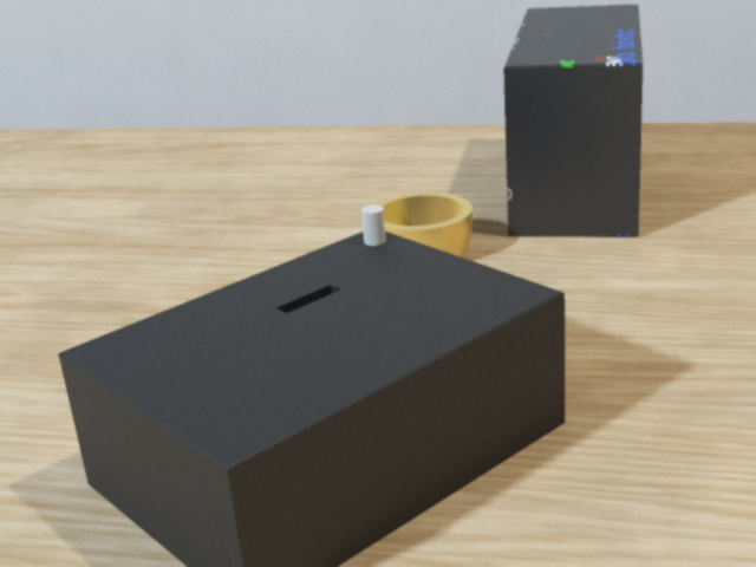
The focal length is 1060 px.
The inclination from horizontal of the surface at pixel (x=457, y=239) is 84°.
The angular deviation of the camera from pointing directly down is 65°.
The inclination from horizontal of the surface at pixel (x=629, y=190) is 90°.
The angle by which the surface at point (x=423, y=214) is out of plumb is 7°.
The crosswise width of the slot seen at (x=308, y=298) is 0.5 cm.
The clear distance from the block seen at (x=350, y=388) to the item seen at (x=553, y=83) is 10.0 cm.
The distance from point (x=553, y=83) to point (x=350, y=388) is 20.3 cm.
